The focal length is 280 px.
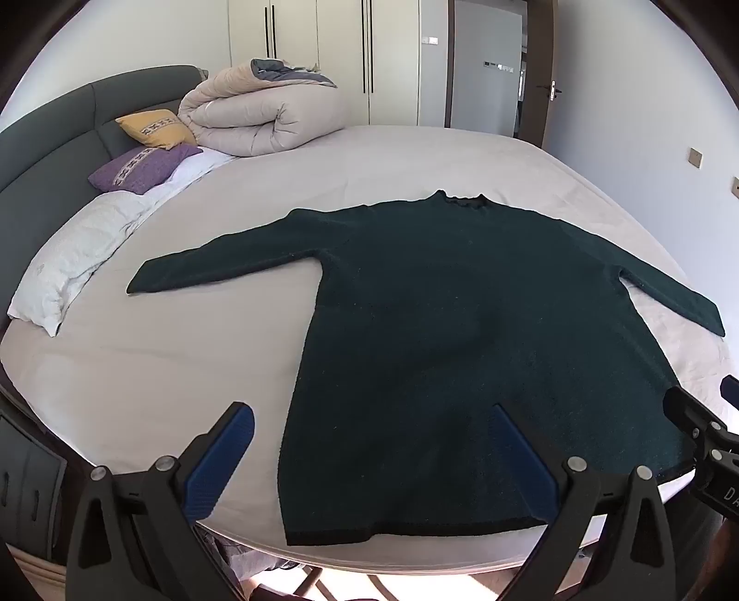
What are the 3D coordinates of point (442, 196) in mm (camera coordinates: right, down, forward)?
(144, -247, 513)

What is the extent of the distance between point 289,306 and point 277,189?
45.0 cm

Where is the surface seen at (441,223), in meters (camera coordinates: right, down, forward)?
(0.114, -0.155, 0.424)

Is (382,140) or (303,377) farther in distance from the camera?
(382,140)

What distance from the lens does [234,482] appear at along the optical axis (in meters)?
0.204

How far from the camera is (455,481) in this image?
19.1cm

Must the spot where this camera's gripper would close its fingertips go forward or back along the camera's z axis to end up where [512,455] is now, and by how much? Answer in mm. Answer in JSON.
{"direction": "back", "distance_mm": 44}

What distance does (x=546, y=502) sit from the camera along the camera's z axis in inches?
2.38

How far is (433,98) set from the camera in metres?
1.883

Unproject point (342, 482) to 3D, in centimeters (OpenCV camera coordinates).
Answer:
(-2.2, 12.6, 19.6)

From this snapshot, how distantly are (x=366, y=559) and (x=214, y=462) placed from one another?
0.548 feet

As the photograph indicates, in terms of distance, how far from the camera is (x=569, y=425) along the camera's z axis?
0.199 m

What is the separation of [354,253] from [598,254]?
1.385 feet

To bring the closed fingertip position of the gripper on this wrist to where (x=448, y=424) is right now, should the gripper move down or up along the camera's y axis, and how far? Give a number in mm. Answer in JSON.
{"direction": "down", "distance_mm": 50}

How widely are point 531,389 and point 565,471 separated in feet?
0.596

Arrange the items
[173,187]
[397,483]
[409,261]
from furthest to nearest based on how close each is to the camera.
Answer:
[173,187], [409,261], [397,483]

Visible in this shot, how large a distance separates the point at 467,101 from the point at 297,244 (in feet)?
10.751

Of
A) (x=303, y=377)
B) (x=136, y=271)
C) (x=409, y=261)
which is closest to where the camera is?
(x=303, y=377)

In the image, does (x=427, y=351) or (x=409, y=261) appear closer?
(x=427, y=351)

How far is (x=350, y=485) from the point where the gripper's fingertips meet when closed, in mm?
113

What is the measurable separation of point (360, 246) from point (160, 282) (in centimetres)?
36.1

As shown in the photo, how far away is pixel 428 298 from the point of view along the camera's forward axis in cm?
29.0

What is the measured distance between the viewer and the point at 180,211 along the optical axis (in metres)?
0.633

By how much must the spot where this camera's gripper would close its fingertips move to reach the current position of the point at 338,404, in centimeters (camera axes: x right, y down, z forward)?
(-2.6, 3.6, 10.3)

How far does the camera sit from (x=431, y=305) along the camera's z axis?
28.3 centimetres

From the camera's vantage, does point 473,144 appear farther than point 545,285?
Yes

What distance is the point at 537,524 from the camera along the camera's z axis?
16.2cm
